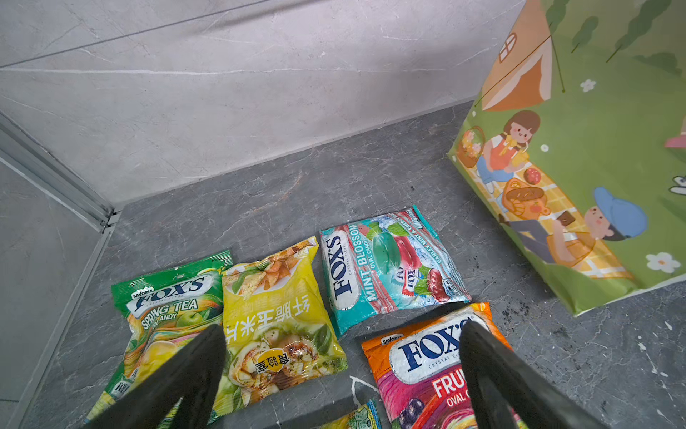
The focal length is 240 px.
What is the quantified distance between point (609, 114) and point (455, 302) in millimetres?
198

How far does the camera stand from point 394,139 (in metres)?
0.462

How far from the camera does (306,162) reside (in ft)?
1.500

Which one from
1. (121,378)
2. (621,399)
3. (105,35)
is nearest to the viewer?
(621,399)

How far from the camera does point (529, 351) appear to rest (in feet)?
0.751

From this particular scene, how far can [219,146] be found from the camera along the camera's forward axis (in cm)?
46.8

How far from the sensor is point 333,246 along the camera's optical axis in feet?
0.973

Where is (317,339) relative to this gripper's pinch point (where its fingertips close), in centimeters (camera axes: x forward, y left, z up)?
(13.0, 2.2, -6.9)

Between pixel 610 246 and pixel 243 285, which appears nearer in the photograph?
pixel 610 246

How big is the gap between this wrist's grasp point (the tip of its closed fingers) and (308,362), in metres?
0.158

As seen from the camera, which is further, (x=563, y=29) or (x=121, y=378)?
(x=121, y=378)

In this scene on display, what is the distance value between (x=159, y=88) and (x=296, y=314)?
39.8 centimetres

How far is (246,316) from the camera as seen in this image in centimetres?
24.2

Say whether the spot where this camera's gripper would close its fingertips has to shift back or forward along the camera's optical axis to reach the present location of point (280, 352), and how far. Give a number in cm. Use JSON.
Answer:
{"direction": "forward", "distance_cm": 12.7}

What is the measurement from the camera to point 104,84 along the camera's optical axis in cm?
36.3

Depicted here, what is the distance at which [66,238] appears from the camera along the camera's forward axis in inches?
16.27

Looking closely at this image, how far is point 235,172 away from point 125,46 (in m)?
0.224

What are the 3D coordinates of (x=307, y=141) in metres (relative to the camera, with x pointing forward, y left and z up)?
(0.500, 0.072, 0.120)

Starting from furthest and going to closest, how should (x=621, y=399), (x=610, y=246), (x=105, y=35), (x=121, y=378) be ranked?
(x=105, y=35) > (x=121, y=378) > (x=621, y=399) > (x=610, y=246)

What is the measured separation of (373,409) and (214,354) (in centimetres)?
17.6

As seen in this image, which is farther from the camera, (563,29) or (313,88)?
(313,88)

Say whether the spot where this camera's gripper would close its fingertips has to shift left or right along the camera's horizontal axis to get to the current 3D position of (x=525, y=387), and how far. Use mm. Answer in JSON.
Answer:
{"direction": "right", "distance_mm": 49}

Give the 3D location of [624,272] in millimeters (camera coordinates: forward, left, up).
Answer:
(173, -203, -48)

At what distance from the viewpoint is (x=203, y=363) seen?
83 millimetres

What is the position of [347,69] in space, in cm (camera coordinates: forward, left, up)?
(43.9, -1.0, 22.6)

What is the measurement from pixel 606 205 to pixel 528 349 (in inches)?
5.58

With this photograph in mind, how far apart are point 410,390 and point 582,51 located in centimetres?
28.3
